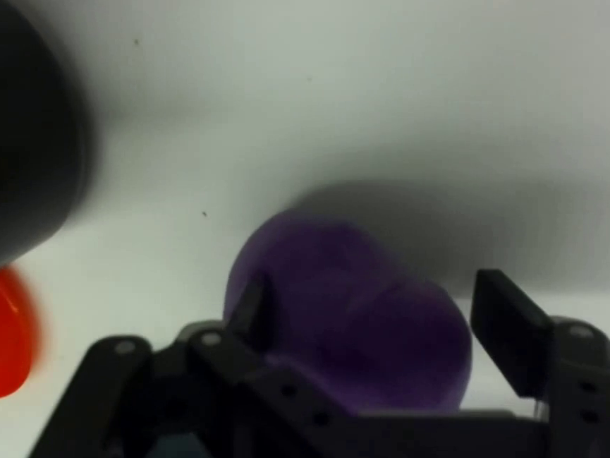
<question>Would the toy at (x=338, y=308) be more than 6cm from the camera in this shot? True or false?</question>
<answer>true</answer>
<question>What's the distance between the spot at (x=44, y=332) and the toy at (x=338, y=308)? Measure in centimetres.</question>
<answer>Close to 17.3cm.</answer>
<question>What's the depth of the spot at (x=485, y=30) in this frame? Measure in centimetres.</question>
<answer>It's about 15.2cm away.</answer>
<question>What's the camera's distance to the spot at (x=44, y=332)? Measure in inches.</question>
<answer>9.7in or so.</answer>
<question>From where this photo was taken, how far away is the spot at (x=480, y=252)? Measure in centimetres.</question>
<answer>Roughly 18.0cm from the viewpoint.</answer>
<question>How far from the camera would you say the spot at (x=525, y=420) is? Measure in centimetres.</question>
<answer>The spot at (x=525, y=420) sits about 9.7cm away.</answer>
